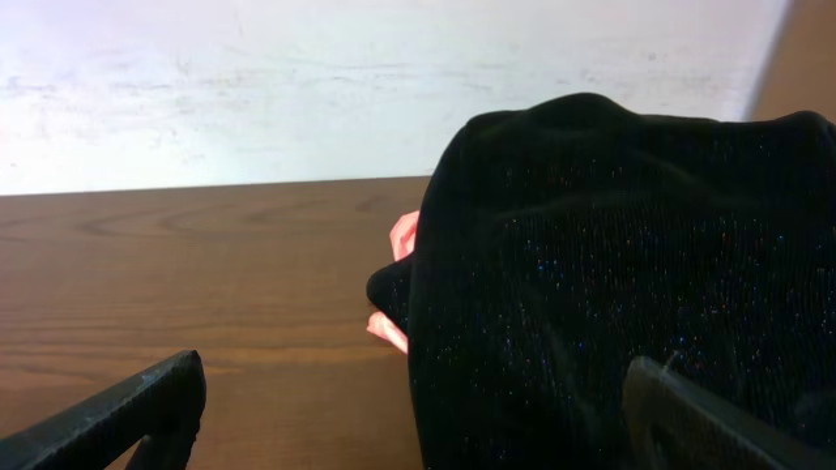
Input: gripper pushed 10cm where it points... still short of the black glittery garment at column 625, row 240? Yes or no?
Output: Yes.
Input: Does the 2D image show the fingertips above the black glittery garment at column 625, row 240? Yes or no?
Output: No.
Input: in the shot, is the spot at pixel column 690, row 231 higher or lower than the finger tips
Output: Higher.
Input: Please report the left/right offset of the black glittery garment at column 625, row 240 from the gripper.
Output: Right: 5in.
